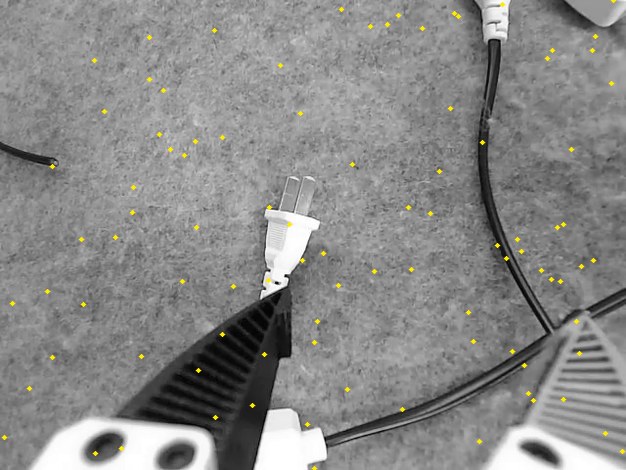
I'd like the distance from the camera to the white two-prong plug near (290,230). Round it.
about 0.17 m

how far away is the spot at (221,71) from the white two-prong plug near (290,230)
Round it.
about 0.09 m

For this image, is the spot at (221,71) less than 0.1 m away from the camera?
no

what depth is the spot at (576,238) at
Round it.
about 0.17 m

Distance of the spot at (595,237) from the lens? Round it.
about 0.17 m

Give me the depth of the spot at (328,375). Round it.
about 0.17 m

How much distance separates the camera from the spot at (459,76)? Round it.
about 0.19 m

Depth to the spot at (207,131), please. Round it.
about 0.20 m

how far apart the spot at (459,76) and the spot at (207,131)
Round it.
about 0.11 m

